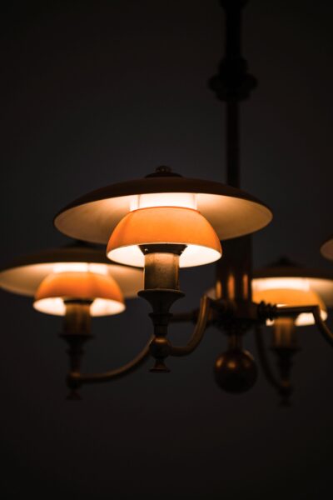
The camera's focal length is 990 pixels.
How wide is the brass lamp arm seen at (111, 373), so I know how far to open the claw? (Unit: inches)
0.4 inches

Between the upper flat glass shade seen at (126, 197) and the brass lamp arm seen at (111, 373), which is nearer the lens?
the upper flat glass shade

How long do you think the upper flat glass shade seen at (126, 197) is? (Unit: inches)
7.8 inches

